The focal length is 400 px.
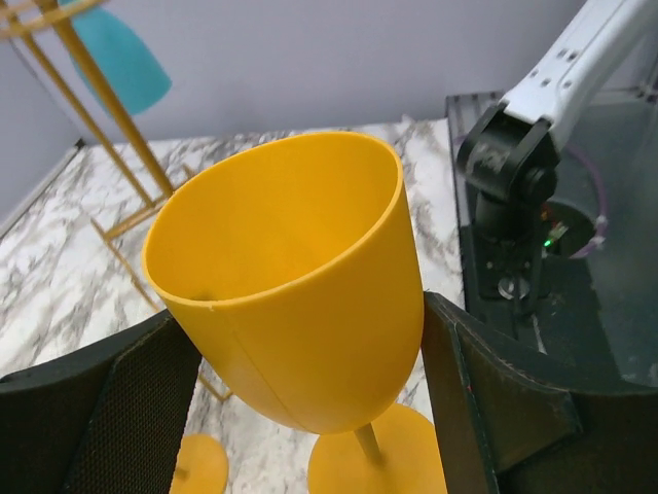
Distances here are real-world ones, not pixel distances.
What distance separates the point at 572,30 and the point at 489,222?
0.193 metres

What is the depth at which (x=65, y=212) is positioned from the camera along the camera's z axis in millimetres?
663

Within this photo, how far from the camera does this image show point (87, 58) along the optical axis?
0.767 feet

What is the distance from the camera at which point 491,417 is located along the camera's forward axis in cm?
8.1

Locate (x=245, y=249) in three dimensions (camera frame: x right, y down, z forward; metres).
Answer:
(-0.034, -0.001, 0.157)

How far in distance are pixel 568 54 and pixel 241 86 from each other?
1.723 ft

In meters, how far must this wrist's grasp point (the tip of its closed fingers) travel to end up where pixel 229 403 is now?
0.295

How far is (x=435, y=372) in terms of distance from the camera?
0.123 m

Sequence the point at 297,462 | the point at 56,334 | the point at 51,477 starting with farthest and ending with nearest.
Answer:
the point at 56,334, the point at 297,462, the point at 51,477

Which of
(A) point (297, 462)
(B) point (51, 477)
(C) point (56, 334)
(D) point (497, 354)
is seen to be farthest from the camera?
(C) point (56, 334)

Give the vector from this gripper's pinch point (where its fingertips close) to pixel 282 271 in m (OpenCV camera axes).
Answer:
(-0.014, -0.011, 0.017)

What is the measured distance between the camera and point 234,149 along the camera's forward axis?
70.2 centimetres

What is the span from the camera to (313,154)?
0.148 meters

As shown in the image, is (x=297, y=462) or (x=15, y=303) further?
(x=15, y=303)

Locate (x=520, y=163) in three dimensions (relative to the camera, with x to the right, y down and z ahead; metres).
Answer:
(0.165, -0.078, 0.352)

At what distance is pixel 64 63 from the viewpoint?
2.376 ft

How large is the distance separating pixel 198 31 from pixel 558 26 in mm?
549

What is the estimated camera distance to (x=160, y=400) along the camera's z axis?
10.4 cm

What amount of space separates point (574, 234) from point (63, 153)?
907 mm

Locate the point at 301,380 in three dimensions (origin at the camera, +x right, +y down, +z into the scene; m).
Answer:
(-0.008, 0.032, 0.102)

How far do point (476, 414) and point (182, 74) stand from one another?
77.2 centimetres

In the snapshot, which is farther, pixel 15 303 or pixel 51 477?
pixel 15 303

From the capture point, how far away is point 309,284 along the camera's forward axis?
0.083 meters

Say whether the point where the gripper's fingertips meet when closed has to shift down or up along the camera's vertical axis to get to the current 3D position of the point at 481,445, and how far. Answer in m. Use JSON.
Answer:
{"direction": "down", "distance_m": 0.024}

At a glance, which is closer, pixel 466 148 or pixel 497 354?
pixel 497 354

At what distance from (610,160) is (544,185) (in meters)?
0.240

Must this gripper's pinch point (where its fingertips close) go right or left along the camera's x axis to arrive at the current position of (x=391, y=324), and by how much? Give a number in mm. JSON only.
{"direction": "right", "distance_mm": 22}
